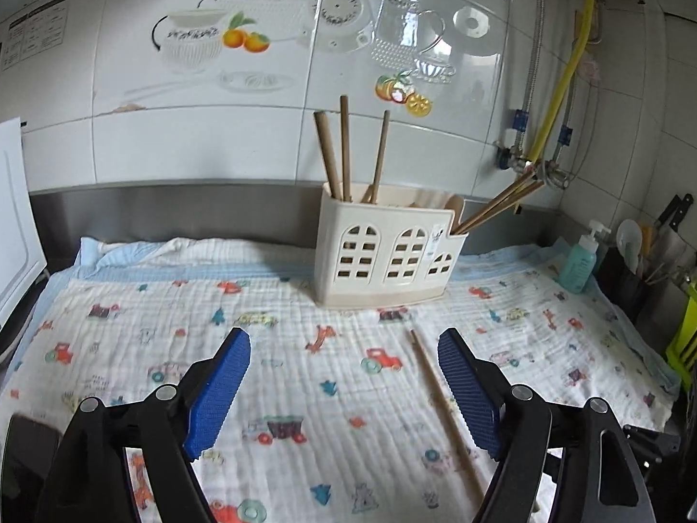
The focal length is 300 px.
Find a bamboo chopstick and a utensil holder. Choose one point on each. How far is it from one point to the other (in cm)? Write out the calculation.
Bamboo chopstick: at (320, 119), depth ≈ 22.9 cm
Utensil holder: at (389, 253), depth ≈ 34.0 cm
Offset across the image ≈ 13.3 cm
Depth offset = 34.0 - 22.9 = 11.1 cm
Distance = √(offset across the image² + depth offset²) = √(13.3² + 11.1²) = 17.3 cm
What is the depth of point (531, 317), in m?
0.396
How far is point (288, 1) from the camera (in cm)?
28.6
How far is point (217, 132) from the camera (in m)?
0.361
